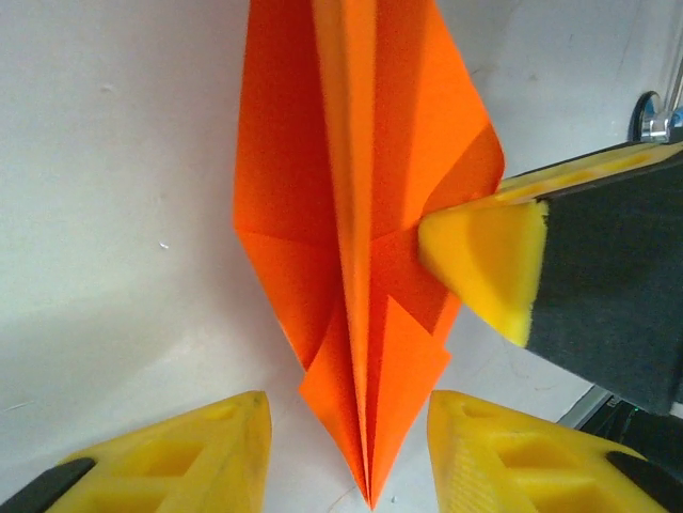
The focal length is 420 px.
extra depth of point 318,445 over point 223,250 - 38 mm
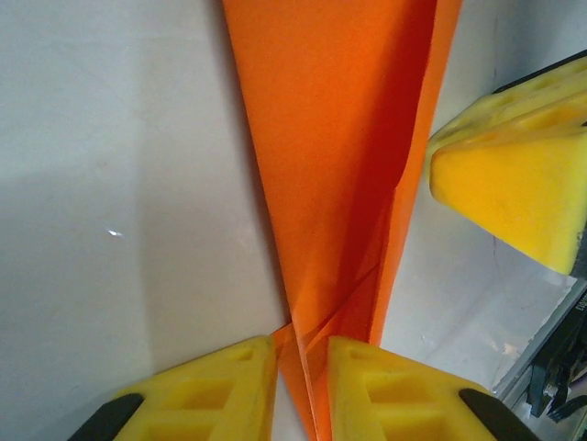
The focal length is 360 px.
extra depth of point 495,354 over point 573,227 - 136 mm
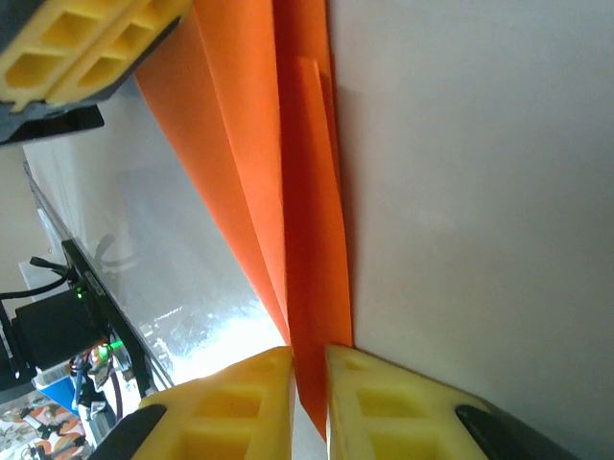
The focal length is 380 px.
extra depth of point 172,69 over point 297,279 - 24 mm
